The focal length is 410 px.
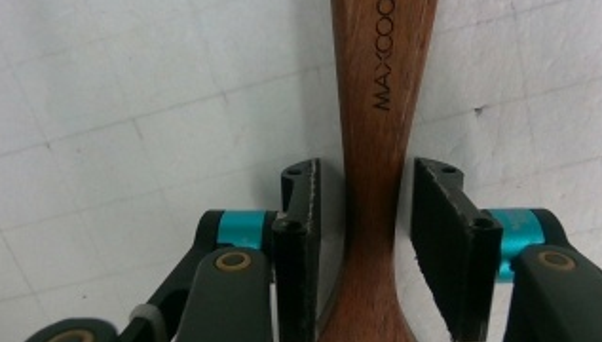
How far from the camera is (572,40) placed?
91mm

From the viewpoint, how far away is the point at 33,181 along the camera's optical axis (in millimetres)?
111

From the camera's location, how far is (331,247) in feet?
0.33

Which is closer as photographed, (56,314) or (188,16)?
(188,16)

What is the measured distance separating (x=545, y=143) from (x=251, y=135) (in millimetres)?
73

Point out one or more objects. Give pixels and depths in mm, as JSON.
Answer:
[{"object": "wooden spoon", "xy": [384, 94], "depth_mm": 80}]

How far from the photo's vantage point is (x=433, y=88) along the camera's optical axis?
0.318 ft

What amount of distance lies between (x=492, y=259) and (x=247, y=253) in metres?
0.04

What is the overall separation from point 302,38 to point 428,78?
1.21 inches

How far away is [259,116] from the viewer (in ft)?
0.33

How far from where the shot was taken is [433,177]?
8.0cm

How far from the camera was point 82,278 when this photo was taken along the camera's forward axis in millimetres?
118

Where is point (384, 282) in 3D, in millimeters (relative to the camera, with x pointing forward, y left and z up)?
(88, -18, -24)

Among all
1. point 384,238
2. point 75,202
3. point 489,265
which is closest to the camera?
point 489,265

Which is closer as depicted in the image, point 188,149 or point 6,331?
point 188,149

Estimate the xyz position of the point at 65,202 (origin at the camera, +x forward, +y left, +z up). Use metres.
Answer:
(0.112, 0.062, -0.008)

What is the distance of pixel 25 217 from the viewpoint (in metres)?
0.12
